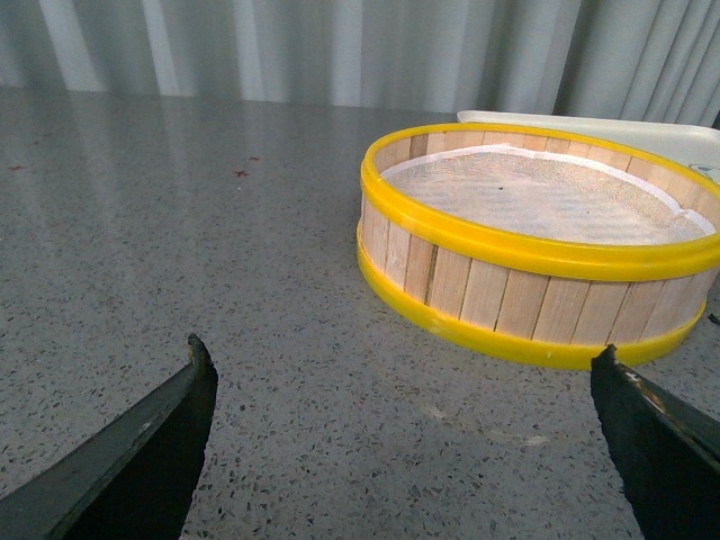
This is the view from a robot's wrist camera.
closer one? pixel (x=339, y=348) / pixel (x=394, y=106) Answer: Pixel (x=339, y=348) is closer to the camera.
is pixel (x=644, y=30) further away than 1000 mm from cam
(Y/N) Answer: N
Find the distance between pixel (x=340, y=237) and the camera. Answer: 331 mm, roughly.
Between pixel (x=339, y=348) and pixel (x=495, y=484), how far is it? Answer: 96 mm or so.
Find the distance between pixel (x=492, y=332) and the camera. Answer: Depth: 221 mm.
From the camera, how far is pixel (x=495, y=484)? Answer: That's 165 mm.
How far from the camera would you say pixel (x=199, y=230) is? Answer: Estimated at 331 mm.
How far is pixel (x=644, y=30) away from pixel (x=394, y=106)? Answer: Straight line: 370 mm.
